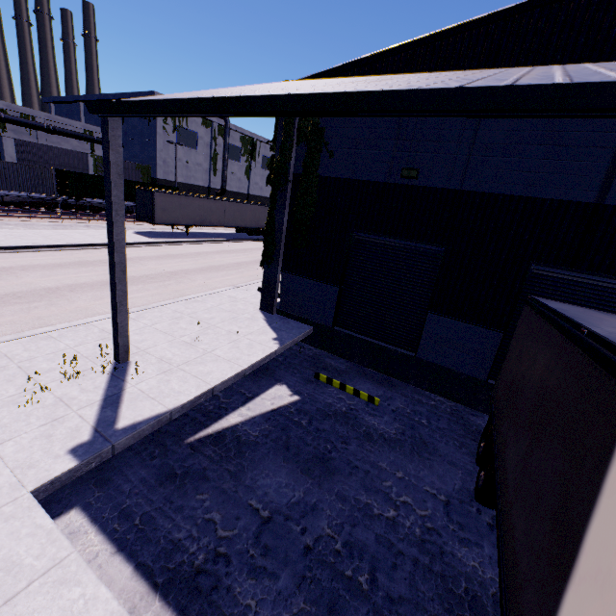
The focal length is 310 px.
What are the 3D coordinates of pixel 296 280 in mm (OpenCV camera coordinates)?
(-413, -1024, 11492)

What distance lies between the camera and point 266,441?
6738 mm

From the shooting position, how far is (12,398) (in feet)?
19.0

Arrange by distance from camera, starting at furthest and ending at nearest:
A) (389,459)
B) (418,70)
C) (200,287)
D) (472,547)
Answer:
(200,287), (418,70), (389,459), (472,547)

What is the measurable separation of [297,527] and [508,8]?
1166 cm

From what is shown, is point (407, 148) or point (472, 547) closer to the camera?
point (472, 547)

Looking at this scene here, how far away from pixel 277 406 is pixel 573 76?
7.87 metres

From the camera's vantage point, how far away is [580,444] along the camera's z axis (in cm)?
262

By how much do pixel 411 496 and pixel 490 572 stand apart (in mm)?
1522

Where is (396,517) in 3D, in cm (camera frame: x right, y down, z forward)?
(156, 372, 547)

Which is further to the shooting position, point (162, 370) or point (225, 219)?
point (225, 219)

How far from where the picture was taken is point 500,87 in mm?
2678

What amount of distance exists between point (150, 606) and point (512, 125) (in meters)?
11.2

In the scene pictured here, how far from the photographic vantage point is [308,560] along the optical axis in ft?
14.7

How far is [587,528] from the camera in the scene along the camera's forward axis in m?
2.14

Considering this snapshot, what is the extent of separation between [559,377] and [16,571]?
6494 mm

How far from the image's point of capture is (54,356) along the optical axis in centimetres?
728

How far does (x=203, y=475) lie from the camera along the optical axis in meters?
5.57

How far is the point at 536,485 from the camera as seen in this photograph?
327 centimetres

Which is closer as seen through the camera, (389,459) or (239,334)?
(389,459)

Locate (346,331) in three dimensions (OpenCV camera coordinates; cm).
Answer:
(135, 84, 1095)

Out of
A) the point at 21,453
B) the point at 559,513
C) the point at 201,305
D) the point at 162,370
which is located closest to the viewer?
the point at 559,513

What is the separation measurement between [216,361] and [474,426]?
7527mm
